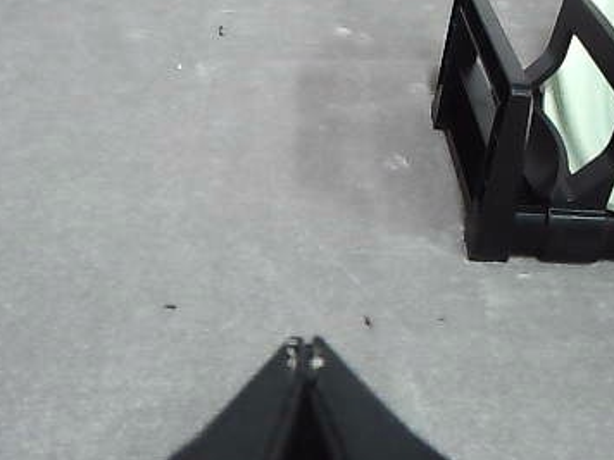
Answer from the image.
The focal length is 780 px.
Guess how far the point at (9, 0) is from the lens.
48.8 centimetres
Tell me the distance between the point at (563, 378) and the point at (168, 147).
20.4 centimetres
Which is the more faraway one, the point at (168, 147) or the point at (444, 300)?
the point at (168, 147)
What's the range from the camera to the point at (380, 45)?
47.7 centimetres
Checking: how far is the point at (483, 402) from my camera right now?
26.2 centimetres
